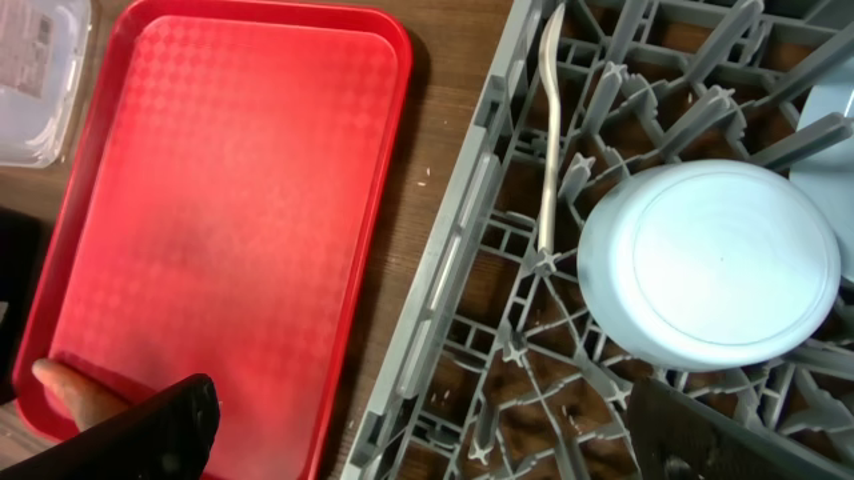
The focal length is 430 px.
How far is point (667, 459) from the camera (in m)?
0.082
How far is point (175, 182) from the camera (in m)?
0.384
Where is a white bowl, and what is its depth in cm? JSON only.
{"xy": [710, 251], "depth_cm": 20.3}
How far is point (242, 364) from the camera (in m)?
0.349
